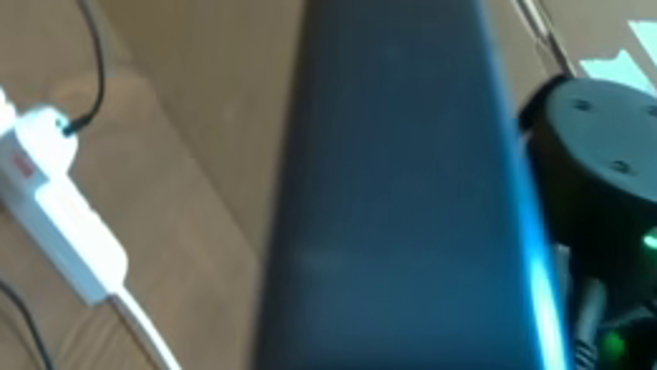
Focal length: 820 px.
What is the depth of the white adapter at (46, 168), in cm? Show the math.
True span: about 6.4 cm
Edge pixels: (4, 202), (76, 146)
Span in pixels = sqrt((76 - 4)^2 + (202 - 146)^2) = 91 px
Depth = focal length * true span / span in pixels = 820 * 6.4 / 91 = 57.7 cm
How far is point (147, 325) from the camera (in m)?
0.676
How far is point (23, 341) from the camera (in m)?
0.538
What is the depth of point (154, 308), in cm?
71.7
